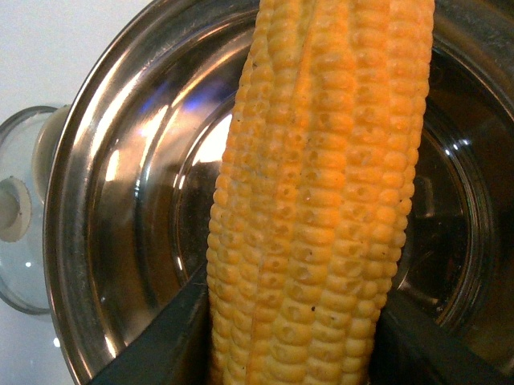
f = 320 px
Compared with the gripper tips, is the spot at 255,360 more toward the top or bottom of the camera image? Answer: bottom
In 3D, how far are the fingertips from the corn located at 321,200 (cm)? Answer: 4.1
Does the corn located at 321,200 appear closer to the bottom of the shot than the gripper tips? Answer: no
